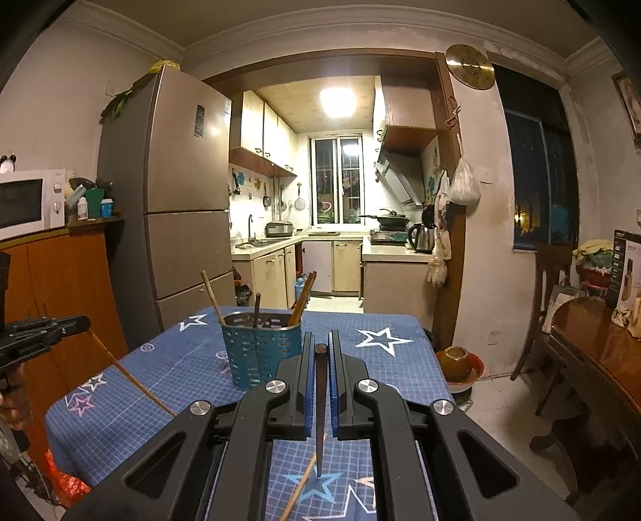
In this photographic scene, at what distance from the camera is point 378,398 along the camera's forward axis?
71 mm

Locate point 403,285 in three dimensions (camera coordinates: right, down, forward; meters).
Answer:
(0.563, 0.084, 1.582)

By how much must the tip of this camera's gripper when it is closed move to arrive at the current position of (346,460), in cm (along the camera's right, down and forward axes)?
(3.6, 22.1, 13.7)

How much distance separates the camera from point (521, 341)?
48.09 inches

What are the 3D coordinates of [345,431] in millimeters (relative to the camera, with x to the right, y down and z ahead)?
(8, 49, 65)

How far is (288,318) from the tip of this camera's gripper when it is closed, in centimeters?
33.6

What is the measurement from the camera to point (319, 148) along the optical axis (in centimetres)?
334.7

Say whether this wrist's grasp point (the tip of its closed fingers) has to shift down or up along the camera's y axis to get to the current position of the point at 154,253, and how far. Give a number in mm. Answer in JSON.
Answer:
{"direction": "up", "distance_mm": 113}

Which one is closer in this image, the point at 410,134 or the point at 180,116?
the point at 180,116

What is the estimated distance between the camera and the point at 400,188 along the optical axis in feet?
7.554

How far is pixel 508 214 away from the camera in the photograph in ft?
3.600

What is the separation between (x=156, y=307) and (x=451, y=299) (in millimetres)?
1531

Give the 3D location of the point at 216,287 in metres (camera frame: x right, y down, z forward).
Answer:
(-0.540, 0.077, 1.220)

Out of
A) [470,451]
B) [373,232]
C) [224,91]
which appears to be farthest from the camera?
[373,232]

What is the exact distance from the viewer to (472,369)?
112.8 cm

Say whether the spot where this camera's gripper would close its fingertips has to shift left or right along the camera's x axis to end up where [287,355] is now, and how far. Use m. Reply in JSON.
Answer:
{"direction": "left", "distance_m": 0.057}

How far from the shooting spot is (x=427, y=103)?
127.6 centimetres

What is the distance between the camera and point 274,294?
221.2 cm

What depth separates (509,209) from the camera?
1.090 meters

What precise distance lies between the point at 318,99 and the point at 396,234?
1665 millimetres

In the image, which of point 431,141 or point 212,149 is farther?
point 431,141

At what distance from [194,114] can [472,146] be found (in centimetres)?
146.4

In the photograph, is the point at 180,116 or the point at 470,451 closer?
the point at 470,451

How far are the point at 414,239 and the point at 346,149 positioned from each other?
2.251 metres

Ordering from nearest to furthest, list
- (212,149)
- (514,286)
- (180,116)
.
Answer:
(180,116) → (212,149) → (514,286)

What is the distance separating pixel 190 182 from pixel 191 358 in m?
0.814

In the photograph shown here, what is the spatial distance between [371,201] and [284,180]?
50.91 inches
